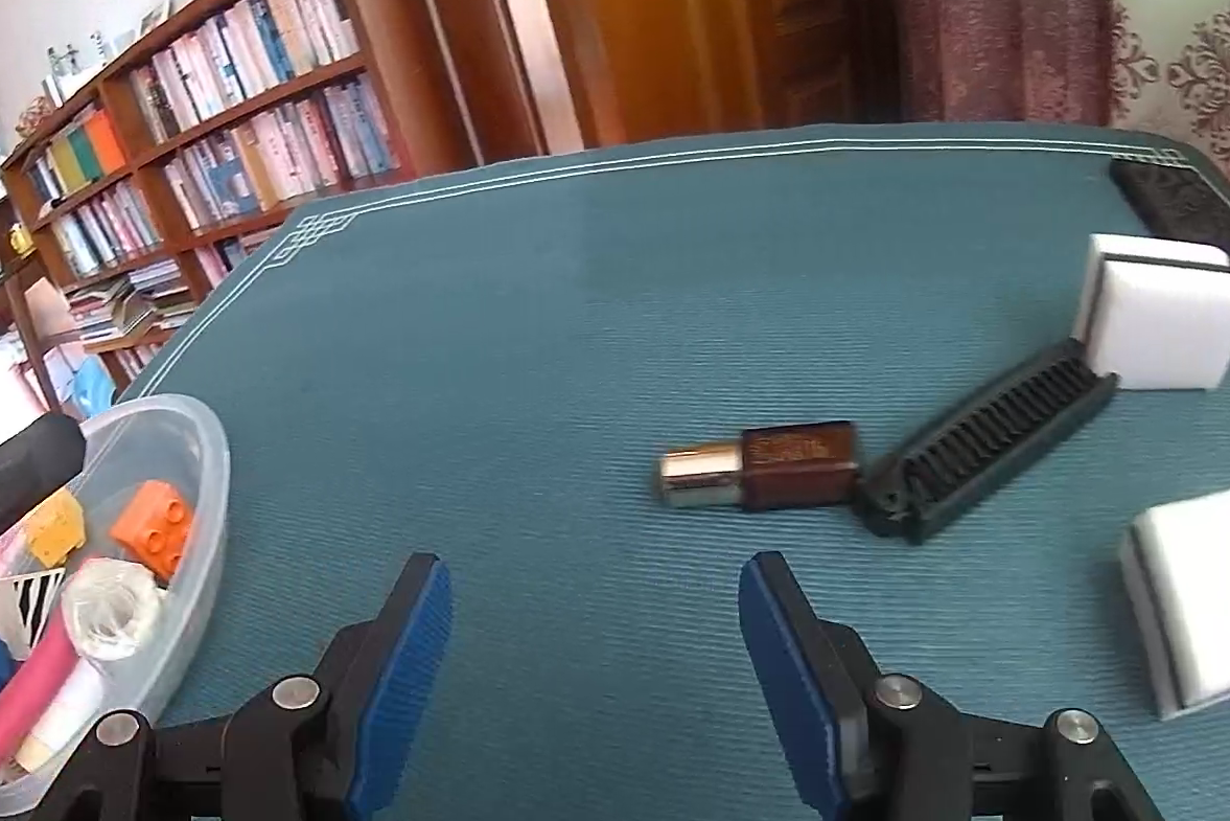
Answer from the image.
Across the image, toward the small brown bottle, which way does the orange brick at [157, 523] need to go? Left or right?
right
Fingers open to 41 millimetres. Is the small brown bottle narrow enough for them?
yes
